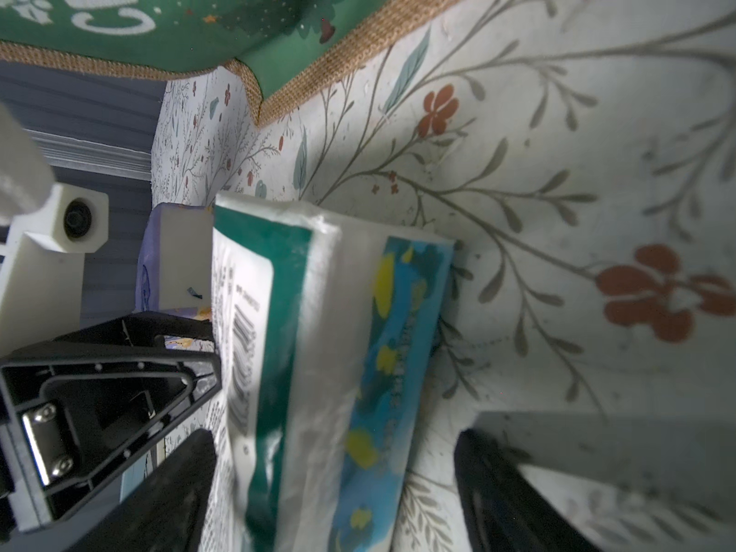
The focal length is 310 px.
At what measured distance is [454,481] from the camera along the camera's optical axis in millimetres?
103

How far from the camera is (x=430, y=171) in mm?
110

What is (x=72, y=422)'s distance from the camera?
0.12m

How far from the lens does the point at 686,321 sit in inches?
2.62

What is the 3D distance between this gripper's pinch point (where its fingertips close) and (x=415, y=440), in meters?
0.03

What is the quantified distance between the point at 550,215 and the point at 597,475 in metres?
0.06

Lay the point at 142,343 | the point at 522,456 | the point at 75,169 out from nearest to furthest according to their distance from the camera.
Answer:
the point at 522,456, the point at 142,343, the point at 75,169

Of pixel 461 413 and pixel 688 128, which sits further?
pixel 461 413

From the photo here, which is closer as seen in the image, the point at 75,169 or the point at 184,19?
the point at 184,19

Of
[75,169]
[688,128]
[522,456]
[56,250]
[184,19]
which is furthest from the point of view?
[75,169]

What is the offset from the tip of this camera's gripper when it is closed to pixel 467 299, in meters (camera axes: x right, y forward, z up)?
(0.039, 0.004, 0.042)

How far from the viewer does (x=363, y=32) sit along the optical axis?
127 mm

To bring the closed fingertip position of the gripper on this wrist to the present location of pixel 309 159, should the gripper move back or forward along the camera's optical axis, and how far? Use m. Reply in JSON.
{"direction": "forward", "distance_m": 0.071}

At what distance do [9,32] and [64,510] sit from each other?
17.3 cm

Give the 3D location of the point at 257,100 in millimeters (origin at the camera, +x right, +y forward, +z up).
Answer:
(-75, 200, 110)

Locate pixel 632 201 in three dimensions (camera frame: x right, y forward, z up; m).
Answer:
(0.056, 0.072, 0.015)

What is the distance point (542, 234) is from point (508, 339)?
1.10 inches

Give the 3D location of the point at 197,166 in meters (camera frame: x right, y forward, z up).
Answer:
(-0.206, 0.351, 0.123)

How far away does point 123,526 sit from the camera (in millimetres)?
56

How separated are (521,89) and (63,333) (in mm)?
218

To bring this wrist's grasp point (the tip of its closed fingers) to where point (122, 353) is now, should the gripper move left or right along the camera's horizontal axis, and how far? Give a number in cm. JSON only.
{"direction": "left", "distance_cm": 10.3}

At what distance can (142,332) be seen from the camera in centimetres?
16.7

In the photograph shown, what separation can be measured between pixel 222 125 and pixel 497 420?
0.31 meters

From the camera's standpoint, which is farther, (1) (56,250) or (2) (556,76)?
(1) (56,250)

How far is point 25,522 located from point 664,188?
22.2 centimetres

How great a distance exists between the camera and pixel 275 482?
2.86 inches

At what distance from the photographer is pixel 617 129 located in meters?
0.07
